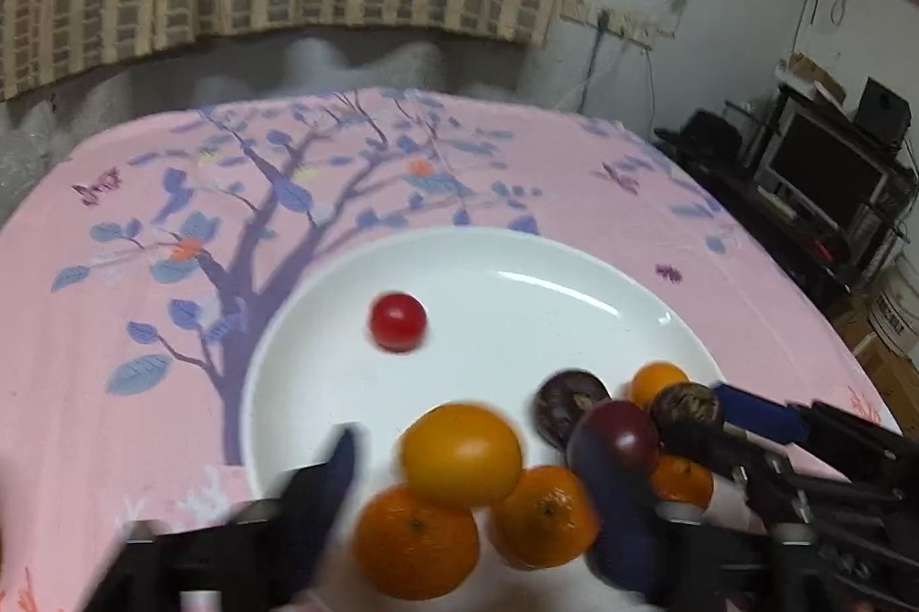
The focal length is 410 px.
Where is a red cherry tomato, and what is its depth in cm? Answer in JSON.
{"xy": [396, 319], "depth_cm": 20.7}
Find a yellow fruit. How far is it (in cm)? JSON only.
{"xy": [459, 455], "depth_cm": 12.6}
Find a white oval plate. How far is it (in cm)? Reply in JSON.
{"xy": [519, 307], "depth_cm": 25.8}
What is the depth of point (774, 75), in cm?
92.8
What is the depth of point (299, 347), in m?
0.190
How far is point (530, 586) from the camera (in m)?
0.147
